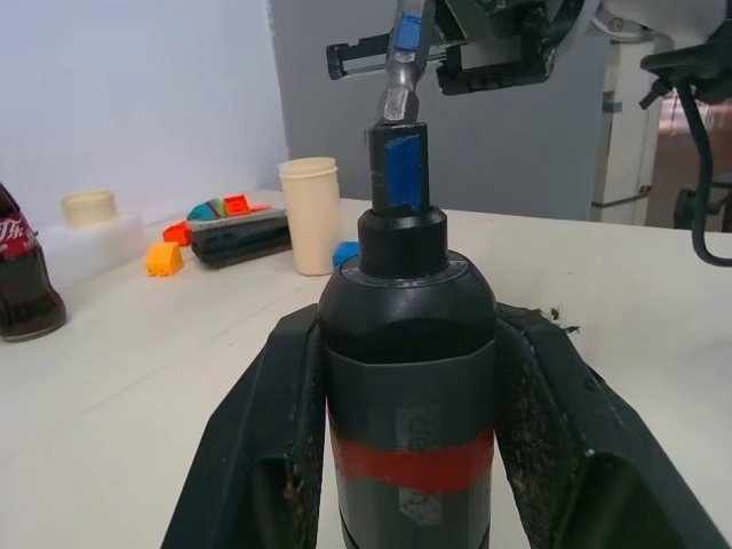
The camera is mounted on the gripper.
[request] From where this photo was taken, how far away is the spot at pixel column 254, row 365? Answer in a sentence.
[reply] The image puts the spot at pixel column 254, row 365 at a depth of 0.073 meters.
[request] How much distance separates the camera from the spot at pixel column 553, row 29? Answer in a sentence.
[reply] The camera is separated from the spot at pixel column 553, row 29 by 0.184 meters.
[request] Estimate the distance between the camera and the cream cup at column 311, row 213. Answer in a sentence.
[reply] The cream cup at column 311, row 213 sits 0.448 meters from the camera.
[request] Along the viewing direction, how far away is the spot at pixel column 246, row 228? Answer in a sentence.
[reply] Relative to the camera, the spot at pixel column 246, row 228 sits at a depth of 0.552 meters.
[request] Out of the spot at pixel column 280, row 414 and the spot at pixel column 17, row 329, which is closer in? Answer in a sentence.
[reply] Checking the spot at pixel column 280, row 414 against the spot at pixel column 17, row 329, the one with less depth is the spot at pixel column 280, row 414.
